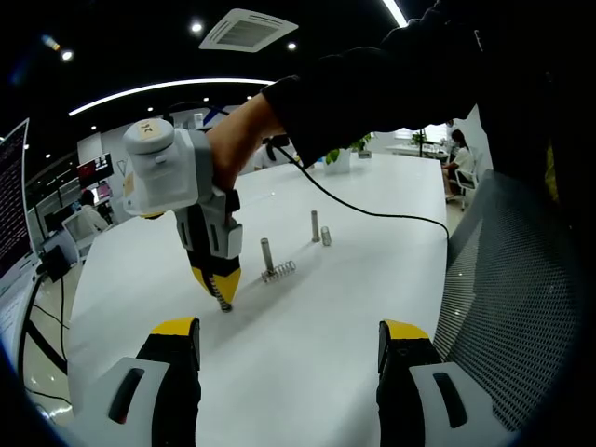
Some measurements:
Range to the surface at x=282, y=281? About 27.8 cm
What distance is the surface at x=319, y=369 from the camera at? About 15.2 cm
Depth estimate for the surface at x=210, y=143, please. About 15.8 cm
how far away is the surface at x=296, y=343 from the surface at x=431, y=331 About 15.2 cm
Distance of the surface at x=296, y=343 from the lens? About 18.3 cm
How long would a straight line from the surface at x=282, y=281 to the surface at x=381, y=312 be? About 14.3 cm
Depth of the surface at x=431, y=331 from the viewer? About 15.8 cm
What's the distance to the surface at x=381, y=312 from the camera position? About 20.1 cm
